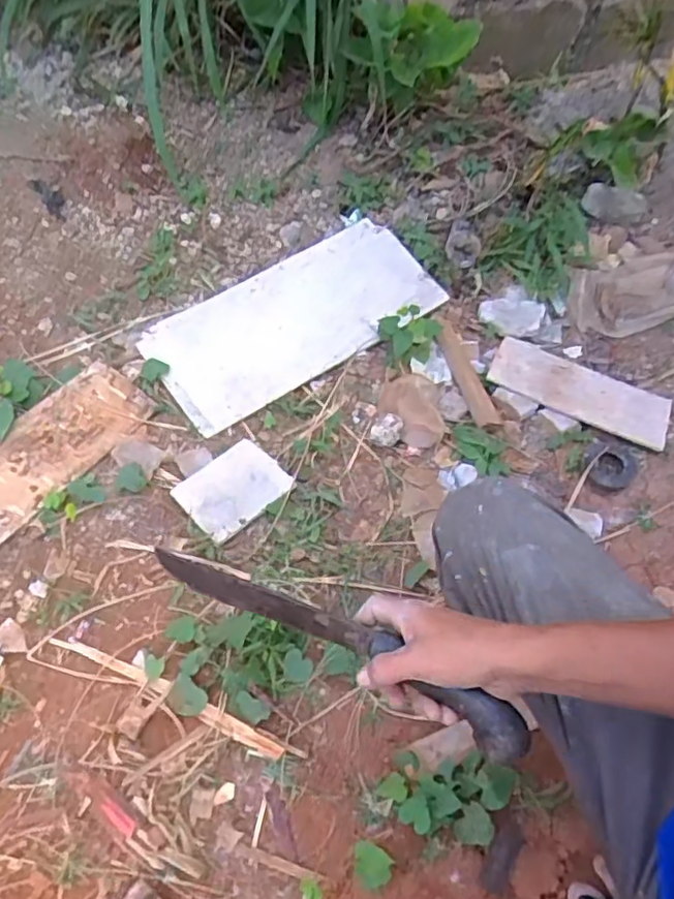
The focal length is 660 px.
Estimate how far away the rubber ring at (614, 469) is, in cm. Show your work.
Opposite edges: (585, 461), (636, 461)
Real span ≈ 8.4 cm
Span in pixels = 636 - 585 = 51 px
Distance = focal length × real span / span in pixels = 660 × 8.4 / 51 = 108.7 cm
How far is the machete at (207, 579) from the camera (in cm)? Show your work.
Opposite edges: (159, 547), (523, 757)
Real span ≈ 37.3 cm
Span in pixels = √((523 - 159)² + (757 - 547)²) = 420 px
Distance = focal length × real span / span in pixels = 660 × 37.3 / 420 = 58.6 cm
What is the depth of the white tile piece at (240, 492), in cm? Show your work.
Opposite edges: (192, 520), (271, 457)
Real span ≈ 15.6 cm
Span in pixels = √((271 - 192)² + (520 - 457)²) = 101 px
Distance = focal length × real span / span in pixels = 660 × 15.6 / 101 = 101.9 cm
